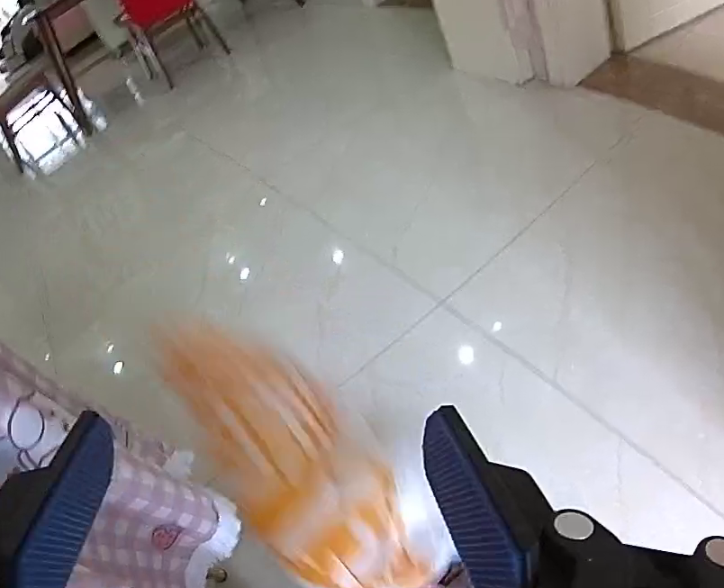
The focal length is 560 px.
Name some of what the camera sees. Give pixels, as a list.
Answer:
- orange-and-white bag (291,458)

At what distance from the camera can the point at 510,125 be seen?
54.98 inches

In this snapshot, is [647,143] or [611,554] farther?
[647,143]

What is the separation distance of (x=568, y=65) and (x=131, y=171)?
1.61 metres

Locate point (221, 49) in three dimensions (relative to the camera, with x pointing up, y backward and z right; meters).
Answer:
(1.309, -2.707, -0.719)

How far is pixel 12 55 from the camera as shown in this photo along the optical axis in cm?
399.1

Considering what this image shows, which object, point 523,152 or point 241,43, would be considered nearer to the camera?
point 523,152

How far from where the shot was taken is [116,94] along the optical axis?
2.87 meters

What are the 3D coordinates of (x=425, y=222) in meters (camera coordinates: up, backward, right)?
(0.158, -1.240, 0.144)

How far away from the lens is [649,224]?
1019 millimetres

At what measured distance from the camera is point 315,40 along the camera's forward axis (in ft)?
7.61

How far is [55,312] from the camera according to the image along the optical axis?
4.906ft

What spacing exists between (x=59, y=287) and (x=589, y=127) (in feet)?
5.30

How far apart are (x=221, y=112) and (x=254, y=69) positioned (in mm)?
365

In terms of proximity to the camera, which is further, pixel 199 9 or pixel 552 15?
pixel 199 9

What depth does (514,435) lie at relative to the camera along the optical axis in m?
0.83

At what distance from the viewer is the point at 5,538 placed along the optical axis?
0.212 ft

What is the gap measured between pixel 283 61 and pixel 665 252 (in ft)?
6.05
